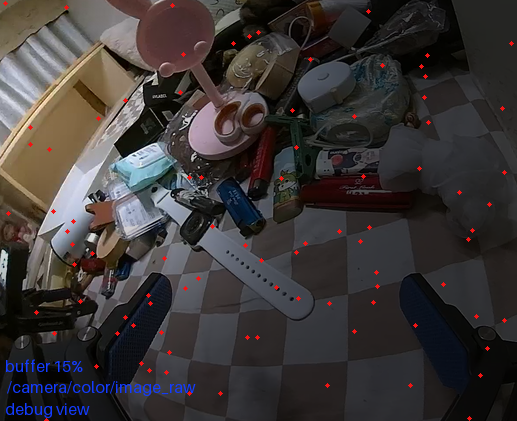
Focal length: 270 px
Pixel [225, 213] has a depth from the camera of 0.257 m.
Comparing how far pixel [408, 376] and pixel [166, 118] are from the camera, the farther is pixel [166, 118].
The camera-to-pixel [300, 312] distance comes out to 0.151 m.
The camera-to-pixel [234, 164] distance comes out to 0.284 m.
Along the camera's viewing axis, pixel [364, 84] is 0.207 m out.
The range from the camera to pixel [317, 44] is 0.264 m.
